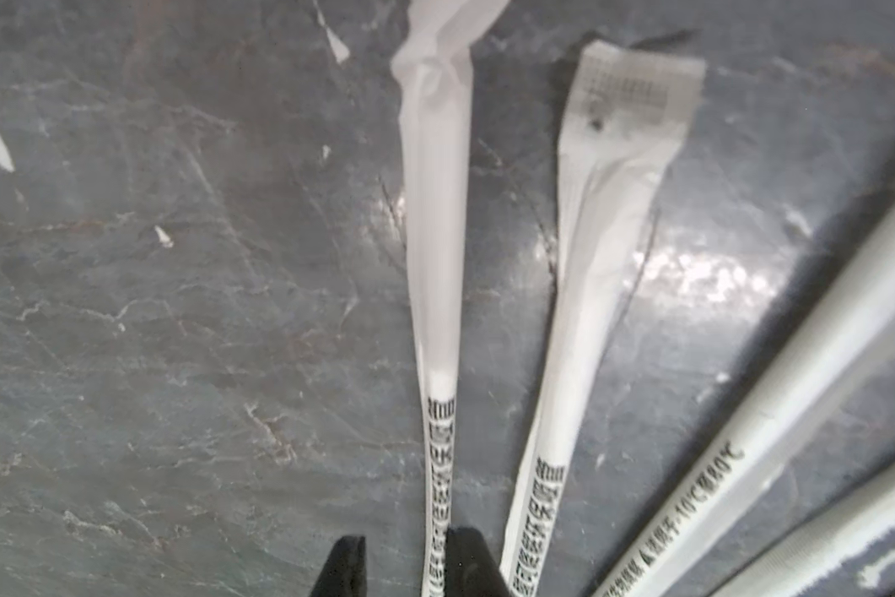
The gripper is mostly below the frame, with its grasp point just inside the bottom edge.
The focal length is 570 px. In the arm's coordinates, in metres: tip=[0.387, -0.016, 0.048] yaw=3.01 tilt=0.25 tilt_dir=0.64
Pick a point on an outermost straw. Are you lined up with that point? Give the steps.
Outermost straw: pixel (438, 309)
Where the gripper would land: (431, 422)
Gap right in the image: about 0.000 m
Gap up in the image: about 0.028 m
Image right, in the arm's axes = (cos(yaw), sin(yaw)) = (cos(3.01), sin(3.01)) = (-0.991, 0.131)
Image up, in the arm's axes = (-sin(yaw), cos(yaw)) = (-0.131, -0.991)
Move = gap right * image right + gap up * image up = 0.000 * (-0.991, 0.131) + 0.028 * (-0.131, -0.991) = (-0.004, -0.028) m
Target = tip + move = (0.387, -0.016) + (-0.004, -0.028) = (0.383, -0.044) m
Length of the move = sqrt((-0.004)^2 + (-0.028)^2) = 0.028 m
Lined up (within 0.02 m)? 0.028 >= 0.02, so no
